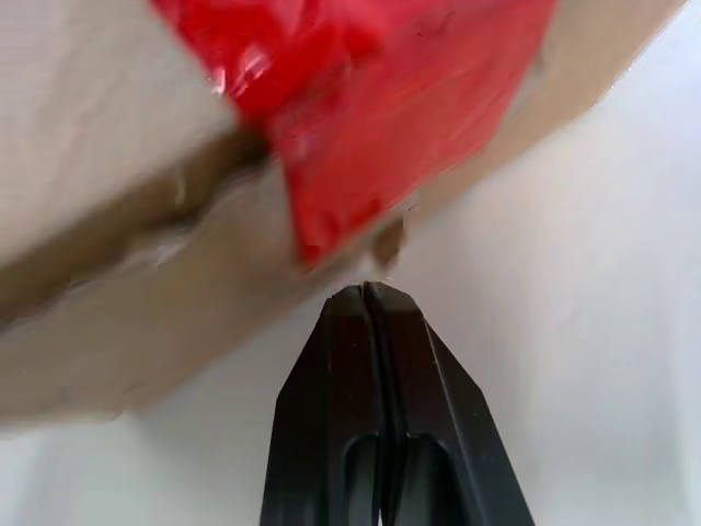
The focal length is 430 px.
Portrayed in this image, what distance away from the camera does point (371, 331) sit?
0.233ft

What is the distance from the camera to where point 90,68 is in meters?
0.047

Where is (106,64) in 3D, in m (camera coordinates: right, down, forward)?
(-0.026, -0.022, 0.047)

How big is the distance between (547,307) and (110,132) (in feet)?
0.303

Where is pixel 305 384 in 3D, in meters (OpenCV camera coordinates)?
(-0.005, 0.018, 0.063)

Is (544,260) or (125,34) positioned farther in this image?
(544,260)

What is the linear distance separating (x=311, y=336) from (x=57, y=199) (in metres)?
0.040

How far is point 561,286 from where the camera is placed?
0.327 ft

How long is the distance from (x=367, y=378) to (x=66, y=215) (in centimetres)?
4.6

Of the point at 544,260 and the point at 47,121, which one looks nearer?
the point at 47,121

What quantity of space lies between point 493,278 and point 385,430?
54mm

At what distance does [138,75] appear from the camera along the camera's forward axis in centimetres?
4.8

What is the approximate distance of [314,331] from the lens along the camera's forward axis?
7.0cm

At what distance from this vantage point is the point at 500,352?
9.6 cm

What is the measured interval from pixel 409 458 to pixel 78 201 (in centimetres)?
5.5

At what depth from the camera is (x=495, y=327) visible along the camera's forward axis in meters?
0.097

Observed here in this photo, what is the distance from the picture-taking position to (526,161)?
109mm

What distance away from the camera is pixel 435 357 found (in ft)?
0.221

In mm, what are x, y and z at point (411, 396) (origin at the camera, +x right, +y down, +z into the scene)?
(10, 19, 61)

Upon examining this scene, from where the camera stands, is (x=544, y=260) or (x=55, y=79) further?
(x=544, y=260)
